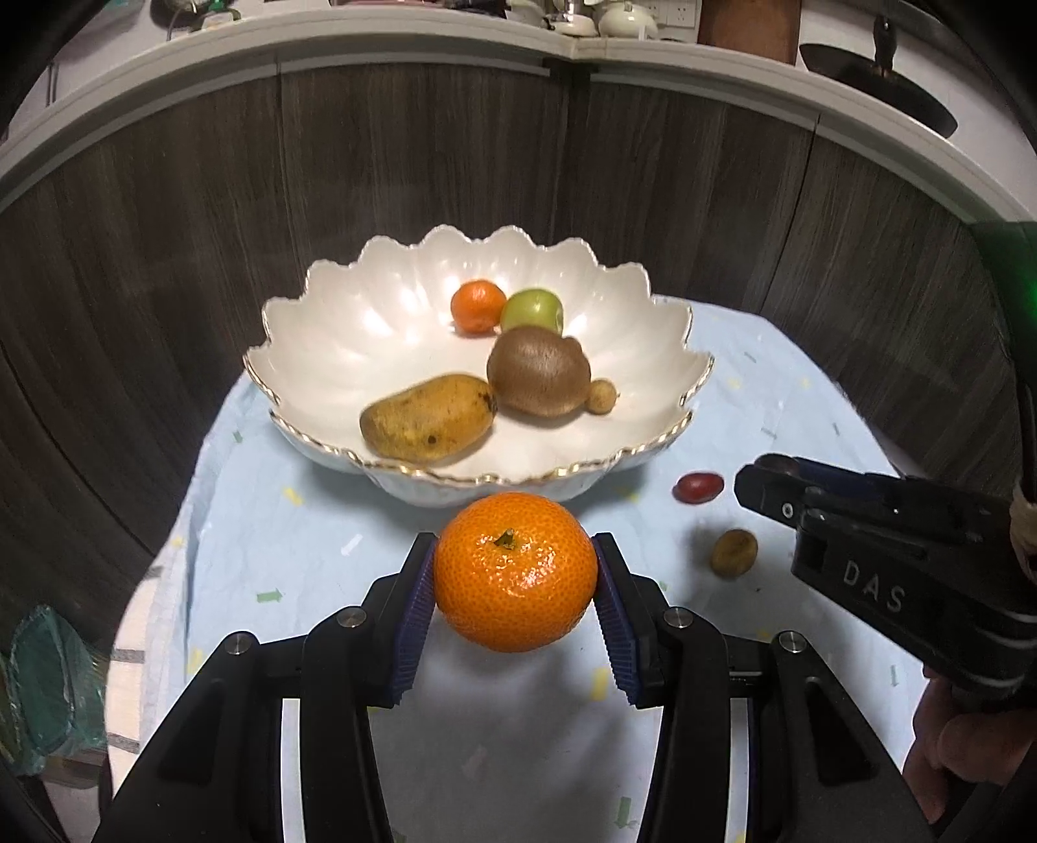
- Would it be a mistake to describe the red date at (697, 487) as being to the left of the orange at (512, 563) in this photo?
= yes
- If you reflected this image in a mirror held along its bottom edge, would the reflection show the red date to the right or left of the orange at (512, 563)?
= right
- If the orange at (512, 563) were put where the red date is and the red date where the orange at (512, 563) is, would the red date be moving toward the camera?
= yes
- Starting at the camera, which would the arm touch after the shorter straight move, the red date or the orange at (512, 563)?
= the orange
